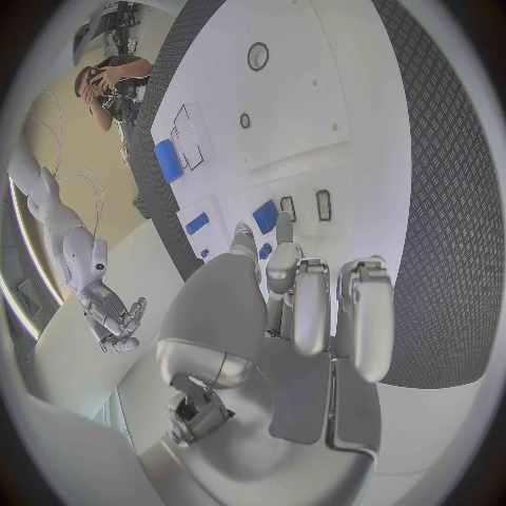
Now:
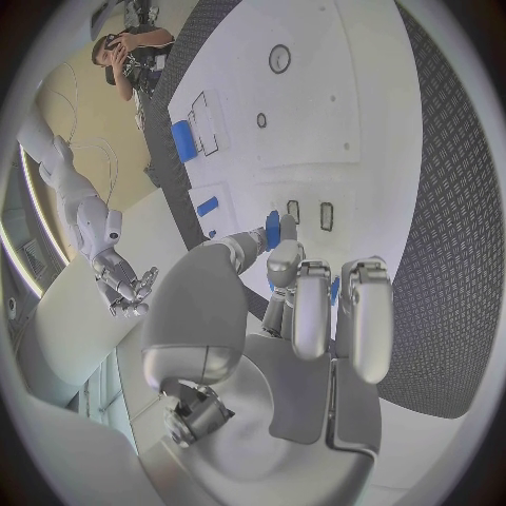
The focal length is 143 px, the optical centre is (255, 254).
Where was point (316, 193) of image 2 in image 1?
[310, 183]
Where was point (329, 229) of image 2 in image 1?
[328, 218]
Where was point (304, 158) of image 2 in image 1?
[292, 149]
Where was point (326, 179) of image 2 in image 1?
[318, 166]
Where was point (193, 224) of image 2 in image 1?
[184, 246]
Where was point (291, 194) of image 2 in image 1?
[283, 191]
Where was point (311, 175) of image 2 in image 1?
[302, 166]
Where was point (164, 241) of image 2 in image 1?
[158, 272]
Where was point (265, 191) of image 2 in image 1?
[255, 194]
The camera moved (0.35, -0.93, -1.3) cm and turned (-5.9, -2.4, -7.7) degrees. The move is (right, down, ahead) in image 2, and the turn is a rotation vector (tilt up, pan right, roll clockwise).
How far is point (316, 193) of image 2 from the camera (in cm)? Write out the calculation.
Same point in image 1: (310, 183)
Lens distortion: too large to triangulate
Estimated depth: about 12.1 cm
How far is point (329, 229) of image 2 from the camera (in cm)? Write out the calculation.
Same point in image 1: (328, 218)
Lens distortion: too large to triangulate
Estimated depth: about 12.8 cm
